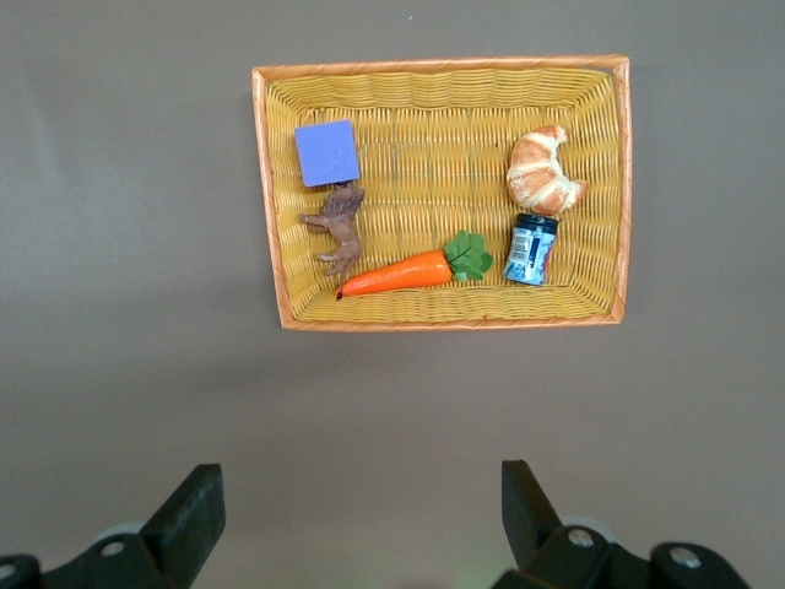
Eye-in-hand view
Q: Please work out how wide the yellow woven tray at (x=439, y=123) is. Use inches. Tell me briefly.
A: The width across the yellow woven tray at (x=439, y=123) works out to 10.9 inches.
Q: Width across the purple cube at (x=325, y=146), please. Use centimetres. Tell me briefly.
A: Width-wise, the purple cube at (x=325, y=146) comes in at 6.0 centimetres.
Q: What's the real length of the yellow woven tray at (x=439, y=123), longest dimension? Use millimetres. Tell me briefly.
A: The span of the yellow woven tray at (x=439, y=123) along its longest direction is 387 millimetres.
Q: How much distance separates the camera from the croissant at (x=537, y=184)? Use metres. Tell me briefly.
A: The distance from the camera to the croissant at (x=537, y=184) is 0.519 metres.
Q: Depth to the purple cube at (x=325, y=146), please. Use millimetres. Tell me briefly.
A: The distance between the lens and the purple cube at (x=325, y=146) is 497 millimetres.
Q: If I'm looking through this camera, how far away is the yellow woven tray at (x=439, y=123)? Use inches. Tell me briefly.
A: The range from the camera to the yellow woven tray at (x=439, y=123) is 21.5 inches.
